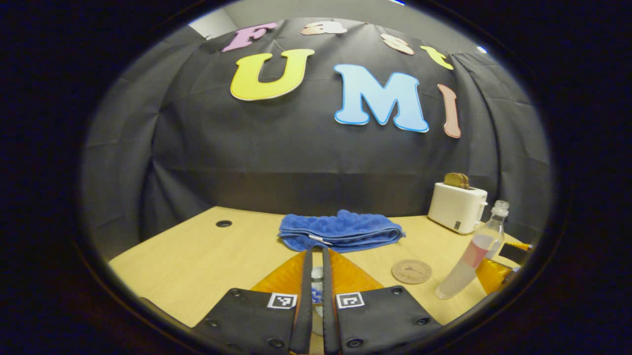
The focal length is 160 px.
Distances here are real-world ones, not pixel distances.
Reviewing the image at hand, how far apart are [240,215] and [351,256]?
16.80 inches

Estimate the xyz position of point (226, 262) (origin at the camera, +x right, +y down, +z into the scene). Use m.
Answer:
(-0.198, 0.203, 0.263)

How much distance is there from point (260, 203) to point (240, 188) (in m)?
0.104

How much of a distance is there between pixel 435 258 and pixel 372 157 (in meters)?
0.411

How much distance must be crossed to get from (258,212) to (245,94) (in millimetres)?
518

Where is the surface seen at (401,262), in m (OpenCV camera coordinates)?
(0.190, 0.207, 0.273)

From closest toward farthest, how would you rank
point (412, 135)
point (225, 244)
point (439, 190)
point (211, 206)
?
point (225, 244)
point (439, 190)
point (412, 135)
point (211, 206)

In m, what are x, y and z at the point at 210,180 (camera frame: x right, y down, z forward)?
(-0.432, -0.004, 0.538)

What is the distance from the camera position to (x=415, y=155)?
19.65 inches

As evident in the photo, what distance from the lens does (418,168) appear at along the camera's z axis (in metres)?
0.505

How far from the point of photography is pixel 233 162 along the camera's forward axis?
523 mm

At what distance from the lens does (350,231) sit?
38.8 cm

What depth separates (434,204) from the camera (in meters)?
0.459

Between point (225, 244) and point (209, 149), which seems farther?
point (209, 149)

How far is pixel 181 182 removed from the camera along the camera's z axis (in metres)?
0.522

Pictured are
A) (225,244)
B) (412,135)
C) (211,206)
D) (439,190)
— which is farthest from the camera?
(211,206)

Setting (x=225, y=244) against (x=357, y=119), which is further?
(x=357, y=119)

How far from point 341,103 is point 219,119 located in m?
0.463

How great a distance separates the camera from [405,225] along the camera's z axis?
0.469m

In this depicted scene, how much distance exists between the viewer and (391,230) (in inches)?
14.54

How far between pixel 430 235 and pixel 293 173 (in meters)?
0.510

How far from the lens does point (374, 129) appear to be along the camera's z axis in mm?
497

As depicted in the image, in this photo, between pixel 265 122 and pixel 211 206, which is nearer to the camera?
pixel 265 122
